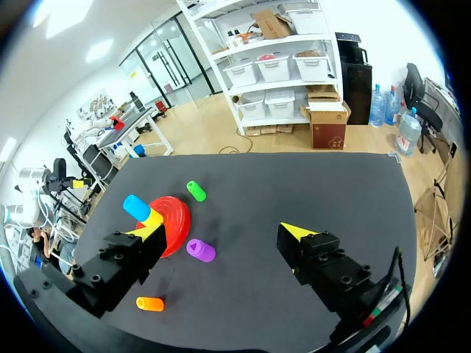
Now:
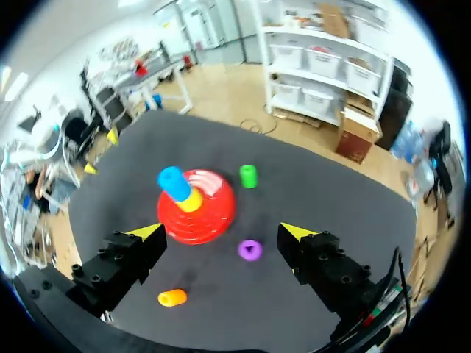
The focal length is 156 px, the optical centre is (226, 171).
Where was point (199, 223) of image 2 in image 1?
hidden
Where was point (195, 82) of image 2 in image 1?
[171, 125]
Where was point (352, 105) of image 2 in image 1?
[314, 97]
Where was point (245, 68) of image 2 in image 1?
[214, 99]
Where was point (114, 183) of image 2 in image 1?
[107, 224]
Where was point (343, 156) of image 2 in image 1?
[322, 148]
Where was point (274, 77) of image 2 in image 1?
[236, 99]
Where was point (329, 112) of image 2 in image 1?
[296, 113]
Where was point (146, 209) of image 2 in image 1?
hidden
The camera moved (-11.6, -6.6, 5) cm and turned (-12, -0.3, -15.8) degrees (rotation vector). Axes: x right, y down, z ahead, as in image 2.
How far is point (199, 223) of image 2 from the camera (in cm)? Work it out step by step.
Match in image 1: hidden, so can't triangulate
Depth ≈ 28.4 cm
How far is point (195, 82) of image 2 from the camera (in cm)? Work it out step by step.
Match in image 1: (171, 125)
Lens distortion: too large to triangulate
Depth ≈ 254.7 cm
